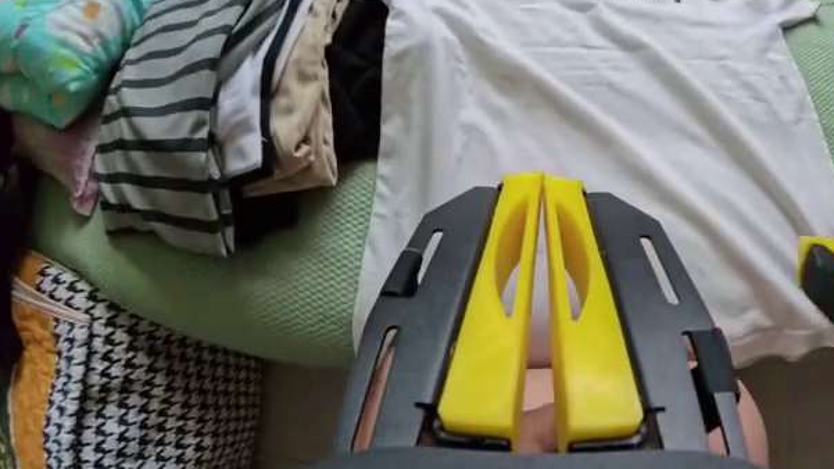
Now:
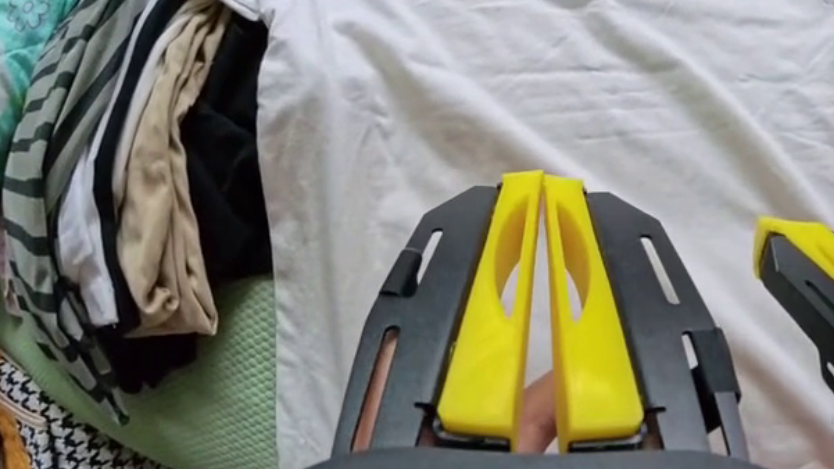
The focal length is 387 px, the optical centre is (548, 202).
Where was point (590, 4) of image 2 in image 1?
[592, 10]
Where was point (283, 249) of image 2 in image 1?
[391, 136]
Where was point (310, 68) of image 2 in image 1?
[422, 27]
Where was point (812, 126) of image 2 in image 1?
[739, 87]
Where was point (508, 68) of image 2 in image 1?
[541, 44]
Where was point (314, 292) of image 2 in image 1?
[410, 163]
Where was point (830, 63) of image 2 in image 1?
[756, 50]
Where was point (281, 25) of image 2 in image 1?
[398, 1]
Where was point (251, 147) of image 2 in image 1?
[375, 70]
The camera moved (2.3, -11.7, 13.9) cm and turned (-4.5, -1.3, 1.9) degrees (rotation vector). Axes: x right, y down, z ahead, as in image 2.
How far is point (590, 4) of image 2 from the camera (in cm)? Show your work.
In image 1: (592, 10)
Lens distortion: too large to triangulate
Depth by eye ≈ 29.0 cm
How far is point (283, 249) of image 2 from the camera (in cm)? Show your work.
In image 1: (391, 136)
Lens distortion: too large to triangulate
Depth by eye ≈ 21.6 cm
